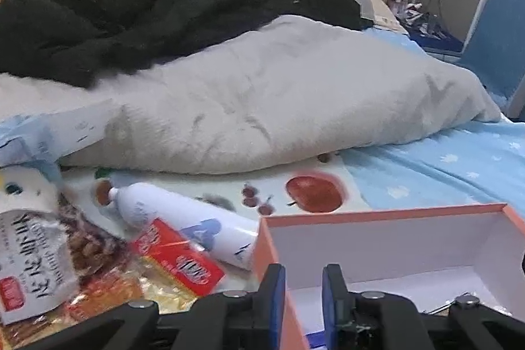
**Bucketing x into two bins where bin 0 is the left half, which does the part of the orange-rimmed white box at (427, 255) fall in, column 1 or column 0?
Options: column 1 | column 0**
column 1

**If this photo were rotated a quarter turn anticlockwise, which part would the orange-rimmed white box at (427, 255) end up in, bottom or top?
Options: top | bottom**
top

